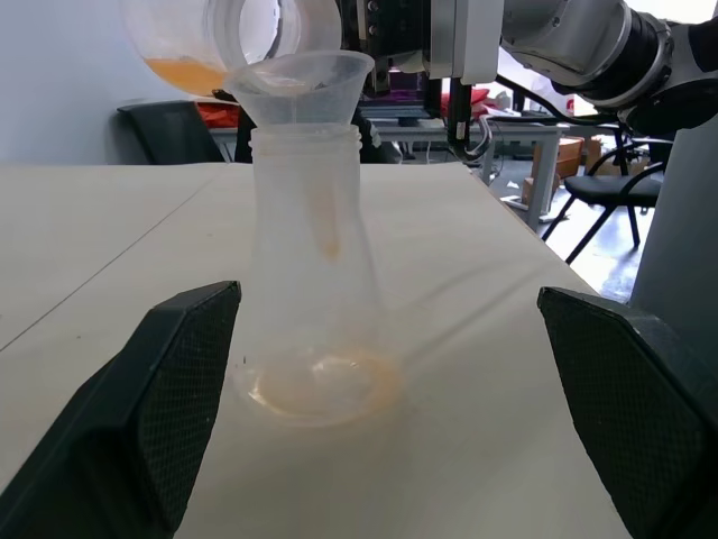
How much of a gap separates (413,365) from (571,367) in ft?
0.55

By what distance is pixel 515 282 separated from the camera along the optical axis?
354 millimetres

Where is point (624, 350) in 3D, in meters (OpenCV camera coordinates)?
(0.043, 0.013, 0.070)

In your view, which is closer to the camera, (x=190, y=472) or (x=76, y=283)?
(x=190, y=472)

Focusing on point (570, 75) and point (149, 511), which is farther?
point (570, 75)

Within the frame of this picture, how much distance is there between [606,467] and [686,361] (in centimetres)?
2.4

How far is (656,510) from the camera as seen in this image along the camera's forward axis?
0.06 metres

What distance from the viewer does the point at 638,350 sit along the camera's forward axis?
2.62 inches

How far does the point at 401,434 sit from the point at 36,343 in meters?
0.24

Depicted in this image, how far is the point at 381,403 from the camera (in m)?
0.22

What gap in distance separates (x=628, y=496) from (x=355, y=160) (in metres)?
0.14

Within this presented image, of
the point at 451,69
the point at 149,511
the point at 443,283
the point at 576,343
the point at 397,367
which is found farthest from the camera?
the point at 443,283

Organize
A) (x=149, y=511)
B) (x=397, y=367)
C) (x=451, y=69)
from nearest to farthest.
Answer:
(x=149, y=511)
(x=451, y=69)
(x=397, y=367)

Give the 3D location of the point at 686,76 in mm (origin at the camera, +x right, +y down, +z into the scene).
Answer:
(215, -127, 282)

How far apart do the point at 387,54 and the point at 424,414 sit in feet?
0.54

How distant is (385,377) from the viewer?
0.24 m

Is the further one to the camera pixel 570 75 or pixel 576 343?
pixel 570 75

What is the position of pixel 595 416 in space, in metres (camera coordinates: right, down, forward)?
(0.042, 0.026, 0.077)

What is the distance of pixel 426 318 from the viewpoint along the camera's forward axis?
300 millimetres

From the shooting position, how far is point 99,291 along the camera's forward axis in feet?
1.12

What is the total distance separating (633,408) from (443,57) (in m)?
0.15

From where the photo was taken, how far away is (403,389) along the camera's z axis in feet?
0.76

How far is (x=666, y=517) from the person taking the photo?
0.06 m
